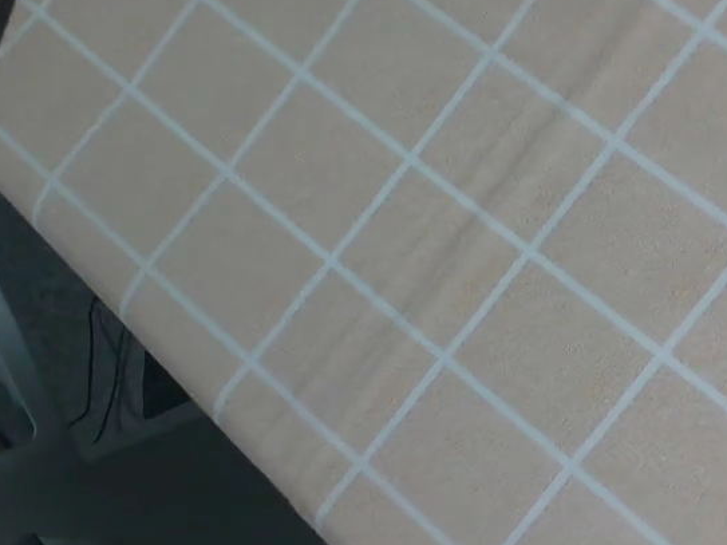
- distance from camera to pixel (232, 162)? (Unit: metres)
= 0.396
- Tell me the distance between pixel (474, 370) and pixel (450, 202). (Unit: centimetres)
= 5.1
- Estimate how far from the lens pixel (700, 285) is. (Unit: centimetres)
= 33.4
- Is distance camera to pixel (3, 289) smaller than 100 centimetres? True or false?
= true
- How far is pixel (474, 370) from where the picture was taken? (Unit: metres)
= 0.354
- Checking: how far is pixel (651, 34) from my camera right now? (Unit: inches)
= 13.8
